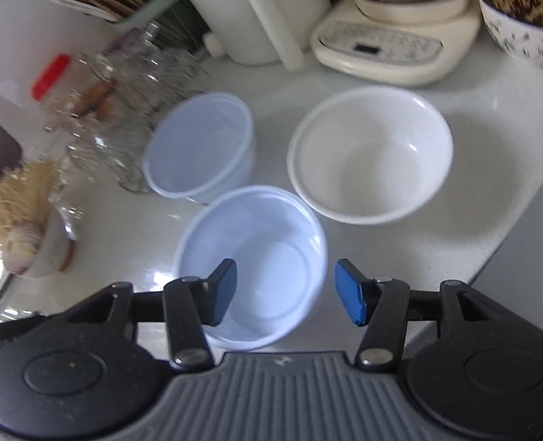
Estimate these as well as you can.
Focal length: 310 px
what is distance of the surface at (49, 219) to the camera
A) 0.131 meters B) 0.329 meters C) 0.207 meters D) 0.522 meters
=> B)
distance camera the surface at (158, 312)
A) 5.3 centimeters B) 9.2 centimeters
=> B)
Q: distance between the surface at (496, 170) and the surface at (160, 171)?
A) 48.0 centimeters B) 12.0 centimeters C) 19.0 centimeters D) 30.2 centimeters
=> D)
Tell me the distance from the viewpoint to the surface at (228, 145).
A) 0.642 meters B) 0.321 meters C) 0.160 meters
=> B)
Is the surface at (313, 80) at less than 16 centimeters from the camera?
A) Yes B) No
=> B)
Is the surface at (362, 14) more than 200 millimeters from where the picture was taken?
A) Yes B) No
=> A)
